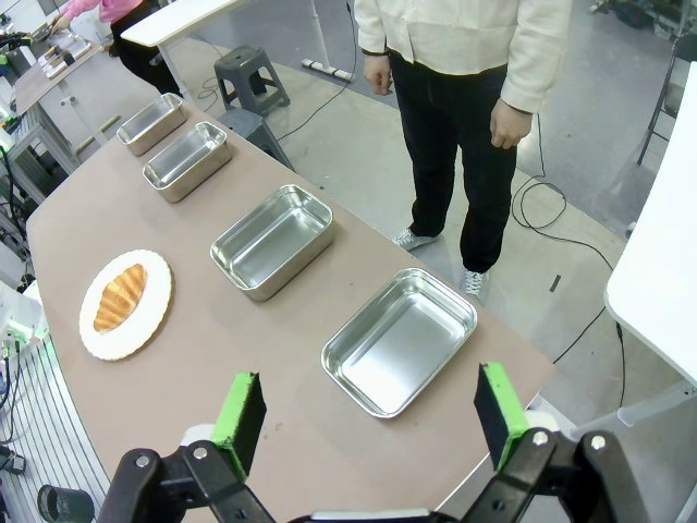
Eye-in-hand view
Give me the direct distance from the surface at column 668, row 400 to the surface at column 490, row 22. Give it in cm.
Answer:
82
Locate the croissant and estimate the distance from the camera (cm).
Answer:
column 119, row 298, 61 cm
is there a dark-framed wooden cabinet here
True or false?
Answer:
False
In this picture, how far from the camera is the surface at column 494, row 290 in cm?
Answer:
149
